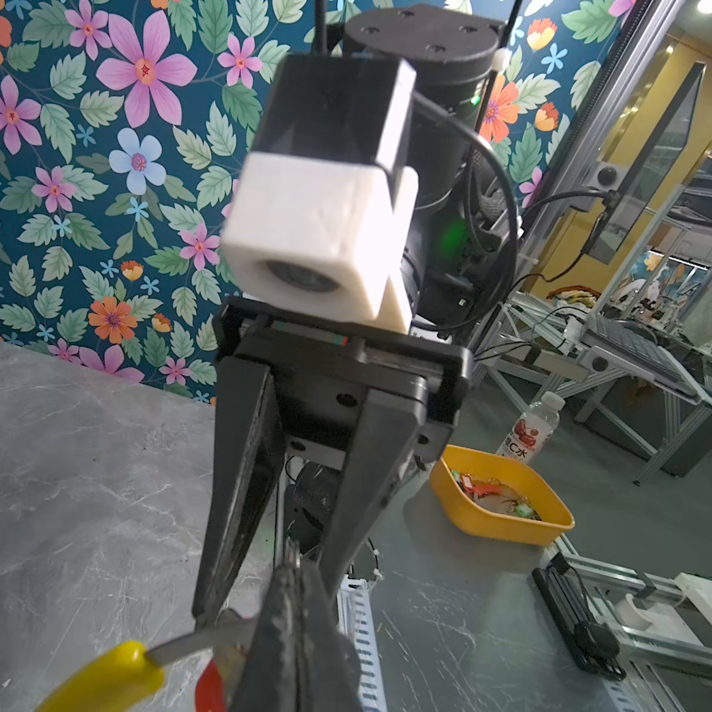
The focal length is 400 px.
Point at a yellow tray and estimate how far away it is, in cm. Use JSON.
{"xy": [485, 466], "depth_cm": 80.7}
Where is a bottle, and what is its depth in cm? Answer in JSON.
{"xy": [537, 423], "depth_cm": 84.1}
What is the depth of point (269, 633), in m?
0.07
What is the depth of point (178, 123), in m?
0.61
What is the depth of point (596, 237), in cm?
51.1
